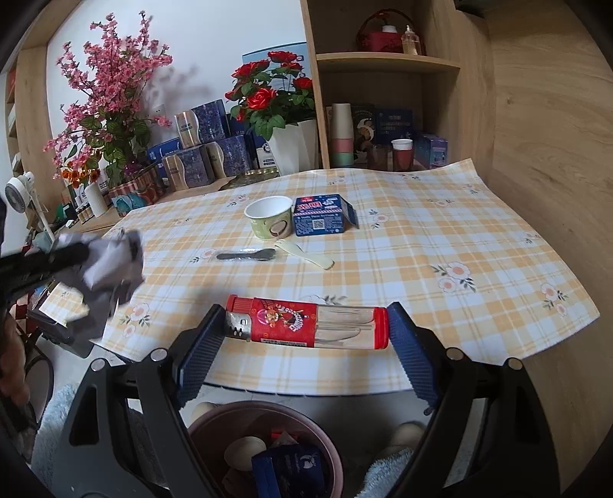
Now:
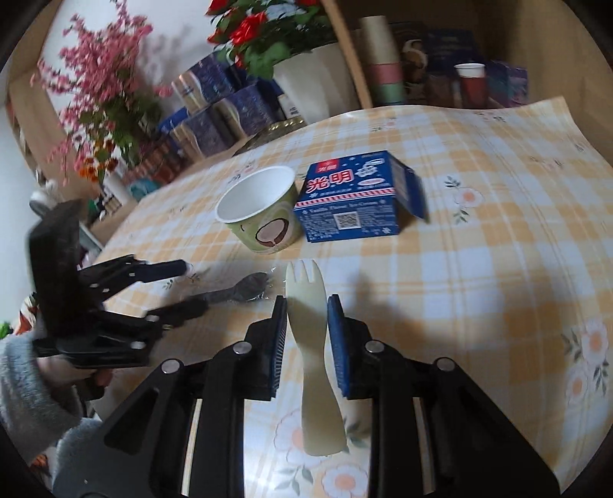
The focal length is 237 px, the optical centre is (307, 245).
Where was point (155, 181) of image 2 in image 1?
[142, 198]
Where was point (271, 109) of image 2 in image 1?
[249, 158]
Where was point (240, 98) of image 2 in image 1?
[228, 144]
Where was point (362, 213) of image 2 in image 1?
[326, 220]
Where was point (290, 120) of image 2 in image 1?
[263, 169]
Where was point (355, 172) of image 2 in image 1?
[322, 203]
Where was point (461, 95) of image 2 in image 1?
[393, 161]
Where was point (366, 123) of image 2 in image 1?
[324, 179]
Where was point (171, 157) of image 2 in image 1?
[157, 181]
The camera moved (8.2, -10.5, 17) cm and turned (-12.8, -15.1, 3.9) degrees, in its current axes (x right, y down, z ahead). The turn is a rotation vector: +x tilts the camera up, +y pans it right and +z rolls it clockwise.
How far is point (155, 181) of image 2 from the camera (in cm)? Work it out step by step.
Match in image 1: (142, 198)
Lens distortion: too large to triangulate
Depth by eye: about 70.2 cm
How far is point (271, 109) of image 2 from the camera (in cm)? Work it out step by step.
Match in image 1: (249, 158)
Lens distortion: too large to triangulate
Depth by eye: about 64.8 cm
